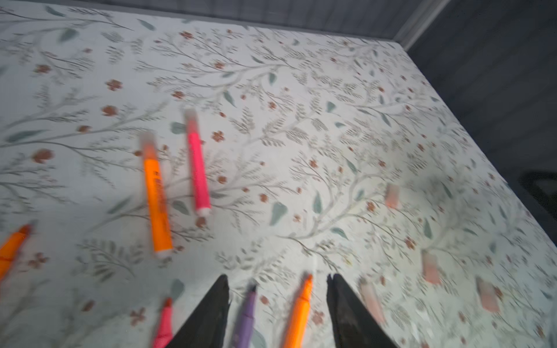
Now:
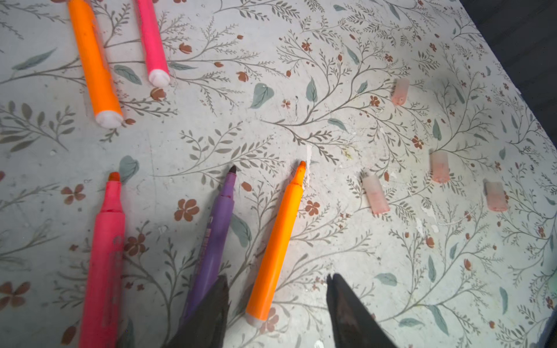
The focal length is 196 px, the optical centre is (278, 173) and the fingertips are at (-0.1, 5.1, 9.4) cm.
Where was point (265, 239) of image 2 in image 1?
out of view
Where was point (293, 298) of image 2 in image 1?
out of view
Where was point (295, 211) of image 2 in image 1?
[304, 324]
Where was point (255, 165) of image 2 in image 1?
[271, 279]
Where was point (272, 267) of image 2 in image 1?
out of view
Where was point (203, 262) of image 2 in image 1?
out of view
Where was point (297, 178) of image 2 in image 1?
[306, 293]
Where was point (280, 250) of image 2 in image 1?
out of view
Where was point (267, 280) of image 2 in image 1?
out of view
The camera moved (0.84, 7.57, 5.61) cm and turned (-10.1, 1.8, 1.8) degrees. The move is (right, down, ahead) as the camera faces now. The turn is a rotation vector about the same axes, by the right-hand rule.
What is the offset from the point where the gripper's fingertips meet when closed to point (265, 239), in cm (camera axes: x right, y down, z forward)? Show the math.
Match in image 1: out of view, so can't triangulate
Depth by eye ≈ 15.8 cm
Right of the camera ≈ -1.1 cm
Down from the camera ≈ 5.0 cm
Offset = (right, down, depth) - fingertips = (-1.1, 5.0, 15.8) - (-0.1, 5.1, 9.4) = (-1.0, -0.1, 6.4) cm
Is that point where the fingertips would close? no
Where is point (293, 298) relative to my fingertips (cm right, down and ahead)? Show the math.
Match in image 1: out of view, so can't triangulate
Depth by eye ≈ 15.2 cm
Right of the camera ≈ 1.1 cm
Down from the camera ≈ 9.1 cm
Offset = (right, down, depth) - fingertips = (1.1, 9.1, 15.2) - (-0.1, 5.1, 9.4) = (1.2, 4.0, 5.8) cm
Is that point where the fingertips would close? no
